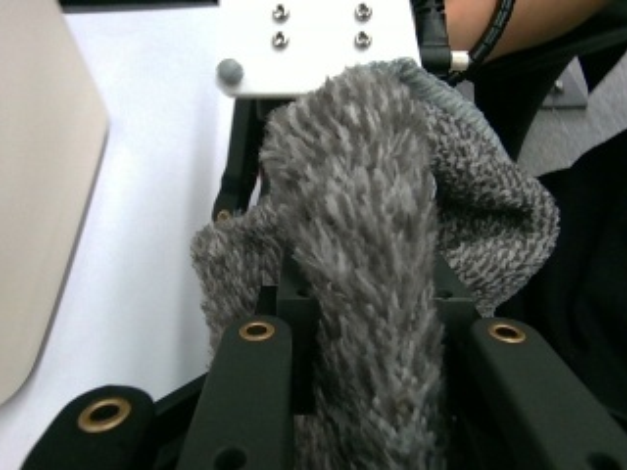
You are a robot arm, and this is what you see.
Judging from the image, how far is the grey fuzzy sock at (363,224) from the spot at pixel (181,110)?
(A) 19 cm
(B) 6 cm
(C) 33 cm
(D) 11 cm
C
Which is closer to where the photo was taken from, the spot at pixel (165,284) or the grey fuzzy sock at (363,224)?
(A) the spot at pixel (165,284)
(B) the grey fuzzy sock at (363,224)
B
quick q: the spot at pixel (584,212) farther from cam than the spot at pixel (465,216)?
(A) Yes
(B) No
A
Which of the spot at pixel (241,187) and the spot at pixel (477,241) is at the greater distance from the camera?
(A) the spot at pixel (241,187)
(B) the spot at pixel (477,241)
A
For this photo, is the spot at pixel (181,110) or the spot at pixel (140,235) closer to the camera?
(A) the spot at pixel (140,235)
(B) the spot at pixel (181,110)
A
